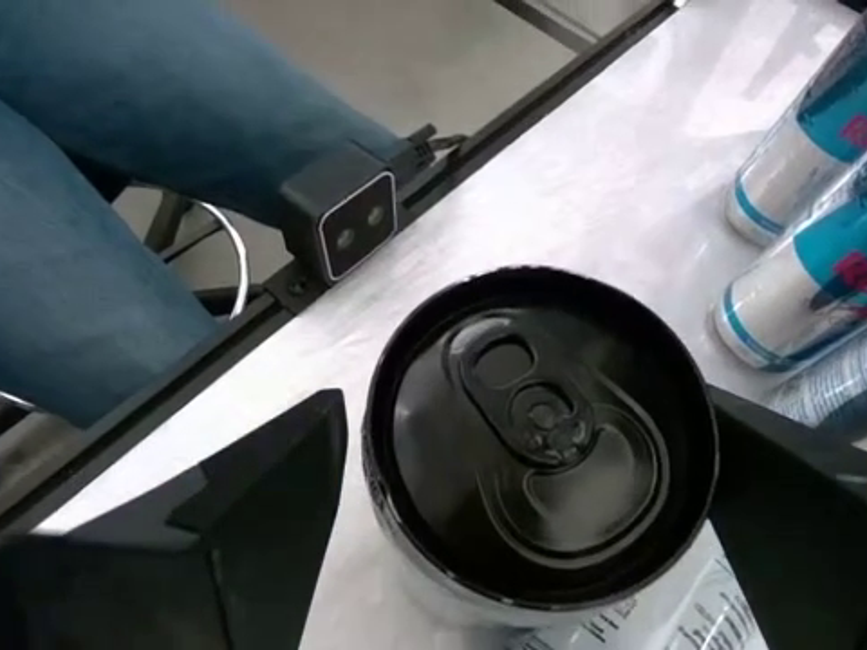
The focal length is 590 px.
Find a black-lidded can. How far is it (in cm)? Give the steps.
Pixel: (542, 432)
Edge pixels: (493, 274), (584, 614)
Apparent span = √((584 − 493)² + (614 − 274)²) = 352 px
True span ≈ 5.3 cm
Depth = focal length × true span ÷ apparent span = 590 × 5.3 ÷ 352 = 8.9 cm
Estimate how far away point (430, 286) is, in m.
0.28
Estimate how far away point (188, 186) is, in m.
0.52
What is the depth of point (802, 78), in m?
0.39
